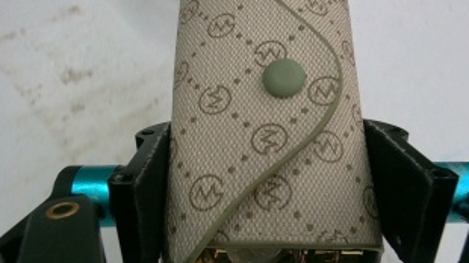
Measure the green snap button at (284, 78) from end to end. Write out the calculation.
Actual size ~ 1.2 cm
Edge pixels: (262, 78), (304, 78)
Size in pixels = 304 - 262 = 42 px
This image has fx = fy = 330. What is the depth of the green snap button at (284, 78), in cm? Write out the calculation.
Distance = focal length * actual size / size in pixels = 330 * 1.2 / 42 = 9.4 cm
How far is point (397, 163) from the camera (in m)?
0.09
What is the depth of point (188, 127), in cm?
9.6
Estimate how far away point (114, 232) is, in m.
0.17
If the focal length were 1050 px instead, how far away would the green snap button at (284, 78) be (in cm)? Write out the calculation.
Distance = focal length * actual size / size in pixels = 1050 * 1.2 / 42 = 30.0 cm
